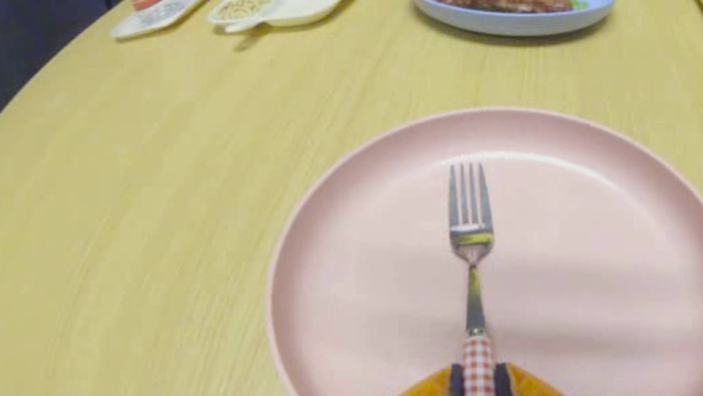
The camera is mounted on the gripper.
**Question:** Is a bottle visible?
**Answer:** Nope.

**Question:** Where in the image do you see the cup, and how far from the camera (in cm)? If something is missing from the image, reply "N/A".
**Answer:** N/A

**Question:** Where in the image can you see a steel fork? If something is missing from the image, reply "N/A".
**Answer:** [471, 257]

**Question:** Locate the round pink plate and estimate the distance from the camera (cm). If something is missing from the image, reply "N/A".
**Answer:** [618, 284], 15.5 centimeters

